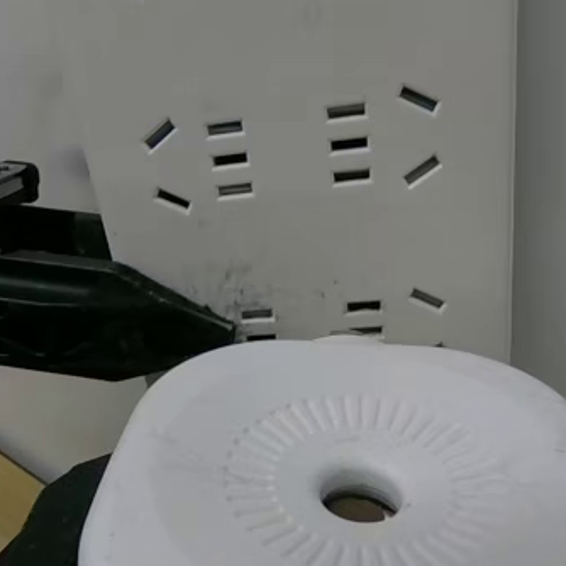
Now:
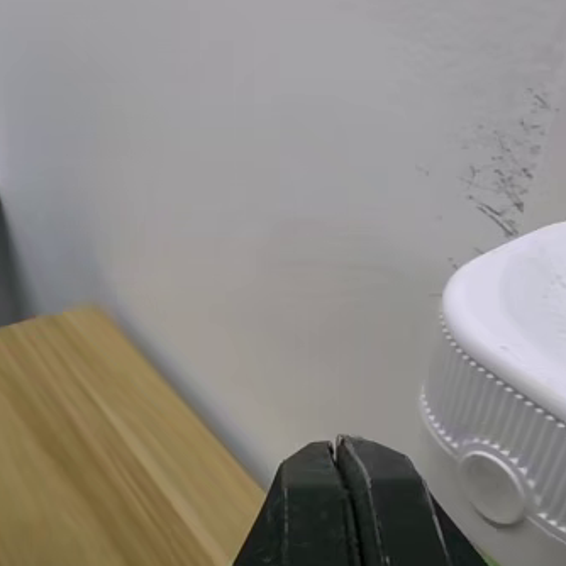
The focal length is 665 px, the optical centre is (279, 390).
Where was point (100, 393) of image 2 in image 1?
out of view
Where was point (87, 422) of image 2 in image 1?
out of view
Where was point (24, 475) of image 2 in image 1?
out of view
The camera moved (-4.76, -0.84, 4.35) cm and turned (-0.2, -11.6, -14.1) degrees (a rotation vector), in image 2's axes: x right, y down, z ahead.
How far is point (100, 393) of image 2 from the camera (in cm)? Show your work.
In image 1: out of view, so can't triangulate
Depth ≈ 52.8 cm
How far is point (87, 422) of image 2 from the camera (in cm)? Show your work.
In image 1: out of view, so can't triangulate
Depth ≈ 50.1 cm
